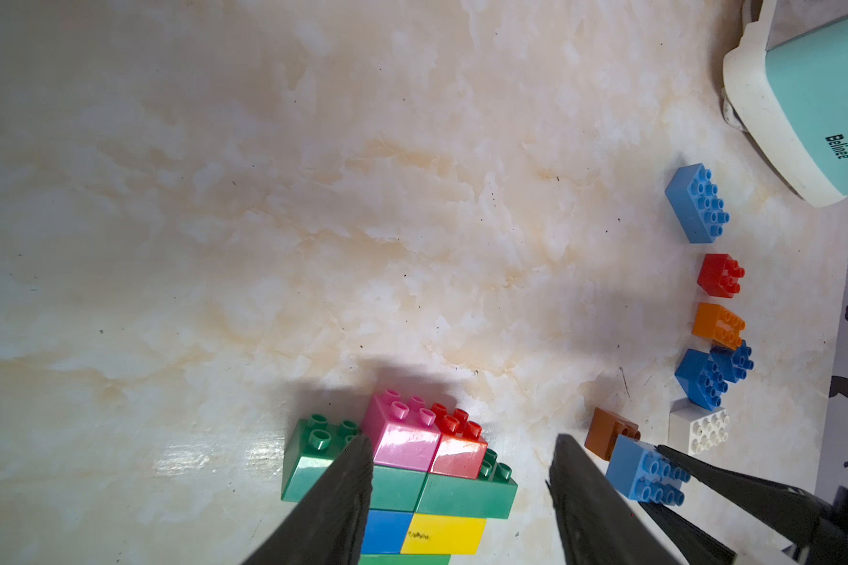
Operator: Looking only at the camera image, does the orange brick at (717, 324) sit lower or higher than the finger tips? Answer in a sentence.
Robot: The orange brick at (717, 324) is higher in the camera image.
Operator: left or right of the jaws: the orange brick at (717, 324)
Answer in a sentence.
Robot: It's right for the orange brick at (717, 324).
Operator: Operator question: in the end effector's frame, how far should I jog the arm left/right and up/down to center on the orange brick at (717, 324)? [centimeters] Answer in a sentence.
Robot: It's 25.1 cm right and 9.1 cm down.
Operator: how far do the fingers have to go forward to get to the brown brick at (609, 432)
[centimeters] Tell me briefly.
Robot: 10.9 cm from the fingertips.
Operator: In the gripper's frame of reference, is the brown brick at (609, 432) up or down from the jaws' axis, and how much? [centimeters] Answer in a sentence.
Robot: It's 12.8 cm down.
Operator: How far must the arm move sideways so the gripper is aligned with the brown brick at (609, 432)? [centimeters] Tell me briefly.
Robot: 11.9 cm right or so.
